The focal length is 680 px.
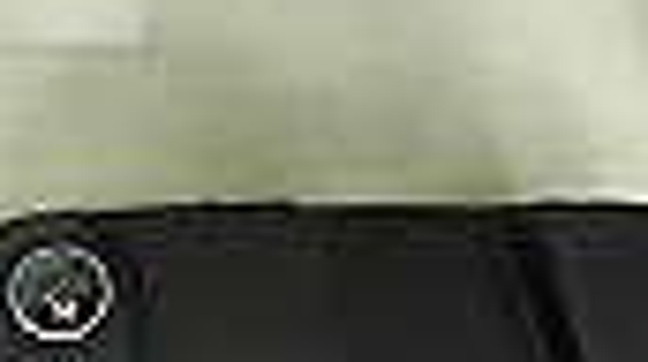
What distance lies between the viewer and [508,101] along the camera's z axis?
968mm

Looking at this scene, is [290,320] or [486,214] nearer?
[290,320]

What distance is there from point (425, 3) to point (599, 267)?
0.529 metres

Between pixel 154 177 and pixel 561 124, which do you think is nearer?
pixel 154 177

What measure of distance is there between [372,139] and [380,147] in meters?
0.013

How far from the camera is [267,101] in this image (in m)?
0.815

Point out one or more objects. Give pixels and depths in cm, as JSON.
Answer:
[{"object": "pale speckled floor", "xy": [71, 71], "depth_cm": 72.9}]

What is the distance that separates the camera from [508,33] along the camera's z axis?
1.008 metres

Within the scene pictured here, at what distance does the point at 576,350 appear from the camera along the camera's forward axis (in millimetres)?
502

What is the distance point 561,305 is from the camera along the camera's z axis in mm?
517

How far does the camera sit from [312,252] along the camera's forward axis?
17.66 inches

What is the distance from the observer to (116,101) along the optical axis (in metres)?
0.738

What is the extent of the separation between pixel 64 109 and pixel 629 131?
799 mm

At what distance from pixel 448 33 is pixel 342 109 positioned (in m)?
0.214

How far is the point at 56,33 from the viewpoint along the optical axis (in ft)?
2.415

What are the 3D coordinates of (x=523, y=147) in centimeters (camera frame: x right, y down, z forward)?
(27.4, -4.5, 95.2)

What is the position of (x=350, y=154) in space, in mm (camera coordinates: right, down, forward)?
(32, -31, 838)

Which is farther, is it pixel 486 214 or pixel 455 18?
pixel 455 18
